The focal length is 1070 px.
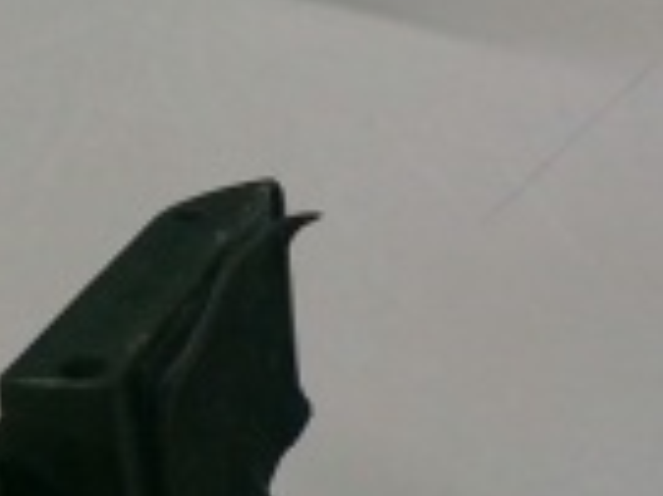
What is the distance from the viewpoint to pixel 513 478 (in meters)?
0.179

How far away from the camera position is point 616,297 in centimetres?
20.6

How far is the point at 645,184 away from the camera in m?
0.231

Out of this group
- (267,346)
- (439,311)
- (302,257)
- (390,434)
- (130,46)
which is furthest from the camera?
(130,46)

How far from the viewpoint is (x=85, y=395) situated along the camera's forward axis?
0.072 metres

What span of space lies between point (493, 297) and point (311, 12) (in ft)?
0.480

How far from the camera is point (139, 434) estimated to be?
0.246ft

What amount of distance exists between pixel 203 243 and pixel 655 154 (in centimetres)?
17.2

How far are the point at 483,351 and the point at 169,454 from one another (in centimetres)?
13.3

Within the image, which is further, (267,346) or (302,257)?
(302,257)

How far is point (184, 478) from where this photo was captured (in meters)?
0.079

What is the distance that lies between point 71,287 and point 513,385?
0.337 feet

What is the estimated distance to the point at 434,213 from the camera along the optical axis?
0.240 m

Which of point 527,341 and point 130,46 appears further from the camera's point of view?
point 130,46

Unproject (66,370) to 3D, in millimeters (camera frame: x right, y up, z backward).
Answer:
(-17, -8, -75)

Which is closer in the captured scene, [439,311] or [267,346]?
[267,346]

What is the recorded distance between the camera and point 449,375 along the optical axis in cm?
20.0

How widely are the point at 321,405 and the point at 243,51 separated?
0.147 metres

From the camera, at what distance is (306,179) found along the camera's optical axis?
0.856 ft

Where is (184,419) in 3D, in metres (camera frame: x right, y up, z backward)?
(-0.010, -0.012, -0.079)

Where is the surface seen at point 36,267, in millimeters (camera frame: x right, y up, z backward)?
(-63, -4, -255)

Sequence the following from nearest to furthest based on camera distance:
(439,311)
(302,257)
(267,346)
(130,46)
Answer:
1. (267,346)
2. (439,311)
3. (302,257)
4. (130,46)
